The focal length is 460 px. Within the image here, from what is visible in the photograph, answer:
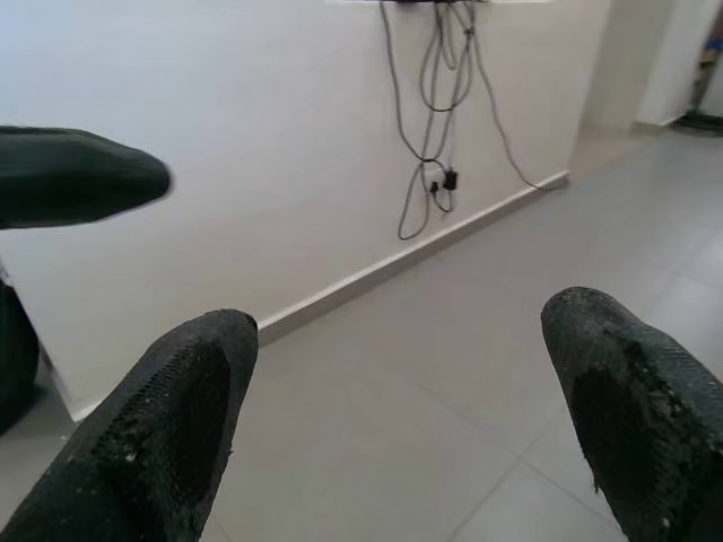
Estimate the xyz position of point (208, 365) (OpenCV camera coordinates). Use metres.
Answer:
(-0.026, 0.016, 0.076)

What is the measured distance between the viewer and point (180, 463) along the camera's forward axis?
6.8 cm

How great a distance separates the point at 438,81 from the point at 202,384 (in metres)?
1.278

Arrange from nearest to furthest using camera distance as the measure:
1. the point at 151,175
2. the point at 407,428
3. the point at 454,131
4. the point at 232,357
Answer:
1. the point at 232,357
2. the point at 151,175
3. the point at 407,428
4. the point at 454,131

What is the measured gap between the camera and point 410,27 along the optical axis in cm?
108.4

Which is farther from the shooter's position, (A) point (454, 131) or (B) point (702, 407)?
(A) point (454, 131)

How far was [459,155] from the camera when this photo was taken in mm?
1403

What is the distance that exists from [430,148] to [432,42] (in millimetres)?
277

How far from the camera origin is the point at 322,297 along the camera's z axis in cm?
122.9

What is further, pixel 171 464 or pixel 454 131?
pixel 454 131

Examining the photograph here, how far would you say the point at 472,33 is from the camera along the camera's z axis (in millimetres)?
1220

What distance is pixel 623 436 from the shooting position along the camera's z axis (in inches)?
2.79

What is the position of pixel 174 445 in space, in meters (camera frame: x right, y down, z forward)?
(-0.027, 0.026, 0.066)

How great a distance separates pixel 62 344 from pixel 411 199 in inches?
36.24

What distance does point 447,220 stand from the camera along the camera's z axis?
1503 millimetres

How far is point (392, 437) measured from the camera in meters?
0.926

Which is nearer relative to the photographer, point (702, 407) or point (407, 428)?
point (702, 407)

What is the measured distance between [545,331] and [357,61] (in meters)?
1.039

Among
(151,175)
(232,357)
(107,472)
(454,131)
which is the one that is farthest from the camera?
(454,131)

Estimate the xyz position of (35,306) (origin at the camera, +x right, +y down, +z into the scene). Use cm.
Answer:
(-57.2, 6.7, 80.1)

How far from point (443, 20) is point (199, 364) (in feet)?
4.147

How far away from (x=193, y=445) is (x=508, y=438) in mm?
968

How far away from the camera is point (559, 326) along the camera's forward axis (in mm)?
94
